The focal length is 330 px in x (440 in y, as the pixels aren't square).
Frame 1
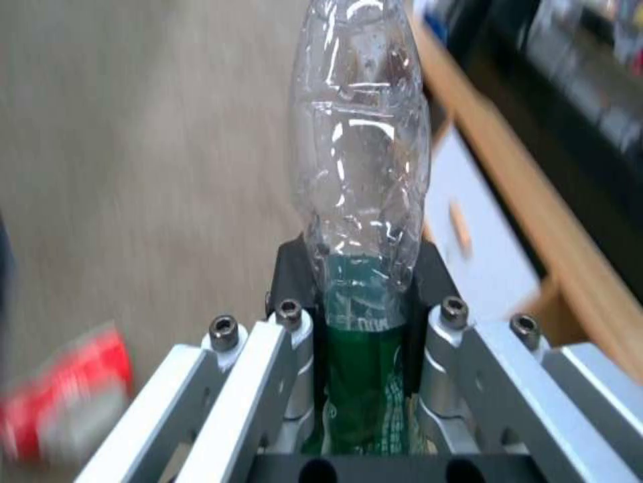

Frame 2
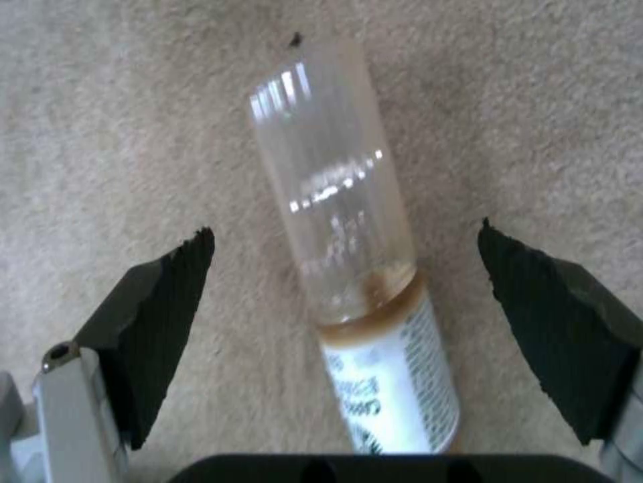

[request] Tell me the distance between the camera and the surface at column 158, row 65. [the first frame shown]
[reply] Estimated at 40.3 in.
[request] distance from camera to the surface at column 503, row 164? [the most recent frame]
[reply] Close to 6.1 in.
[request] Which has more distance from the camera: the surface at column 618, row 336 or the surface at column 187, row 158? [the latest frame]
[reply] The surface at column 187, row 158.
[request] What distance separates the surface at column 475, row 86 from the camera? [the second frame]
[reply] Close to 6.0 in.
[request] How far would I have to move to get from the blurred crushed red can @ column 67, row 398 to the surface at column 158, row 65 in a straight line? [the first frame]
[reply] That's roughly 32.8 in.
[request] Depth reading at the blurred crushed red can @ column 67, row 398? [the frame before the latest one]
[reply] Approximately 17.6 in.
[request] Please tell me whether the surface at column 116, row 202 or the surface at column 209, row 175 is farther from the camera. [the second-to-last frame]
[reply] I'd go with the surface at column 209, row 175.
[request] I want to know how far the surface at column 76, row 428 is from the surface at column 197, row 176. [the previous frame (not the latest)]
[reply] approx 20.5 in
